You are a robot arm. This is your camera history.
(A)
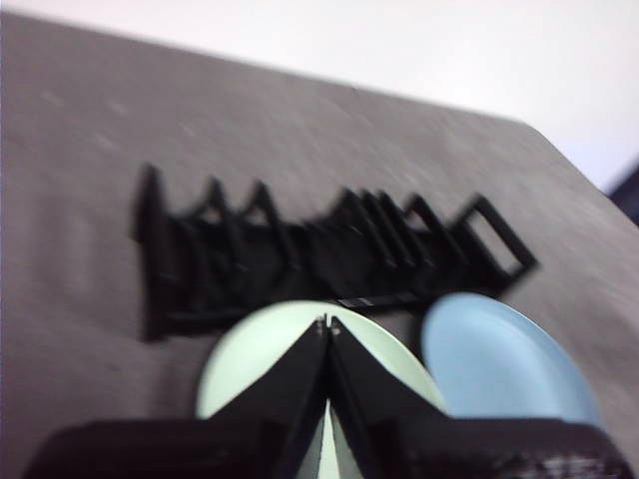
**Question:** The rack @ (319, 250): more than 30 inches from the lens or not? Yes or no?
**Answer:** No

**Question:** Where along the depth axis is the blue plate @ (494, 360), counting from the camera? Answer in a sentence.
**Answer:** I'd estimate 18.6 inches.

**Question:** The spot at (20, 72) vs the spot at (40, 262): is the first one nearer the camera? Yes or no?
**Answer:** No

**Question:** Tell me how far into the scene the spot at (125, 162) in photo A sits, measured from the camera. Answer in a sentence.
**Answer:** Its depth is about 18.6 inches.

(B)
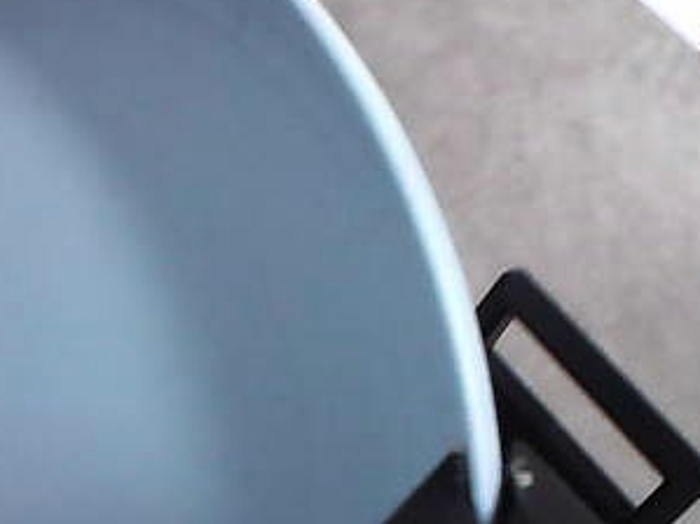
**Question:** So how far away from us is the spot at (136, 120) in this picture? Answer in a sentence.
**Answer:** I'd estimate 6.8 inches.

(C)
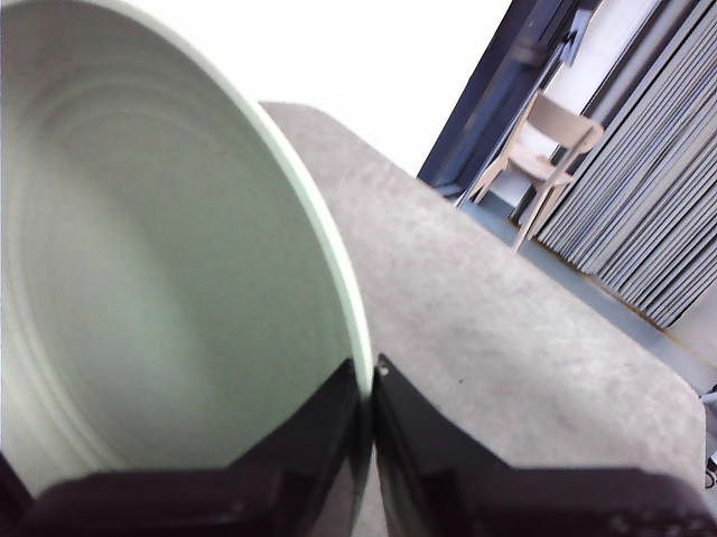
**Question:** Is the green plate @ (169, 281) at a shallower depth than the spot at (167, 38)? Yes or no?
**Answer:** No

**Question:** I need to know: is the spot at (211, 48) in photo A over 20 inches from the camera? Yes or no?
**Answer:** Yes

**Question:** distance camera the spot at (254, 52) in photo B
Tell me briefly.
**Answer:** 6.1 inches, roughly.

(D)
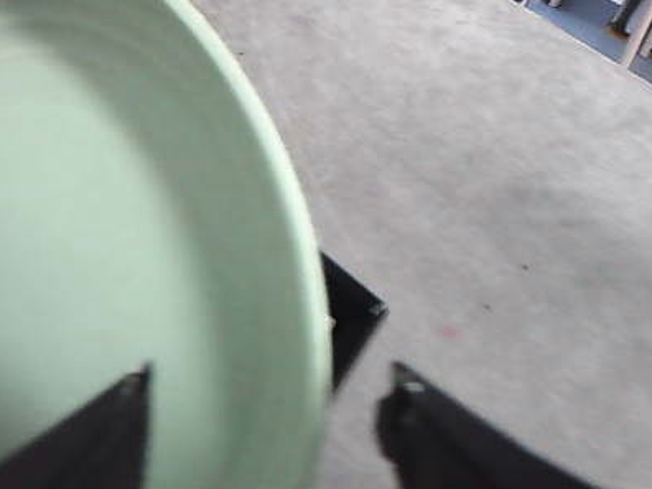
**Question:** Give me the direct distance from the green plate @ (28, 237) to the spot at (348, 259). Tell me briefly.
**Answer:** Straight line: 8.7 inches.

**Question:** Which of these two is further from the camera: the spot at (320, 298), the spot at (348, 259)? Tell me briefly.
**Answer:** The spot at (348, 259), I'd say.

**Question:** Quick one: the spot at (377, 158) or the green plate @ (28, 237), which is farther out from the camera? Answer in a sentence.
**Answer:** The spot at (377, 158) sits farther back.

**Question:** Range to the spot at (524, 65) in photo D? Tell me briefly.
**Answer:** About 26.8 inches.

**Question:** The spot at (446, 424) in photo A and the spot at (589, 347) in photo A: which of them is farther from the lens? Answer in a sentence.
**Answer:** It would be the spot at (589, 347) in photo A.

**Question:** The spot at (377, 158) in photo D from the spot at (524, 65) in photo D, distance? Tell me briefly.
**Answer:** About 10.0 inches.

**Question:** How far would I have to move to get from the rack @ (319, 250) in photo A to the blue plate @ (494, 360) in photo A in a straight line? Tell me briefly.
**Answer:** approx 8.5 inches

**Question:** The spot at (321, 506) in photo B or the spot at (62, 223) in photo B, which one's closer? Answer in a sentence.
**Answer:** That would be the spot at (321, 506) in photo B.

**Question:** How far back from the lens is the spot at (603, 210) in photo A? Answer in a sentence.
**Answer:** I'd estimate 34.4 inches.

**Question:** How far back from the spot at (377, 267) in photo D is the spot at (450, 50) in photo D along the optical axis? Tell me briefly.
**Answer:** Estimated 9.2 inches.

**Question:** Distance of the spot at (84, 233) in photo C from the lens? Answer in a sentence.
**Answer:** I'd say 6.8 inches.

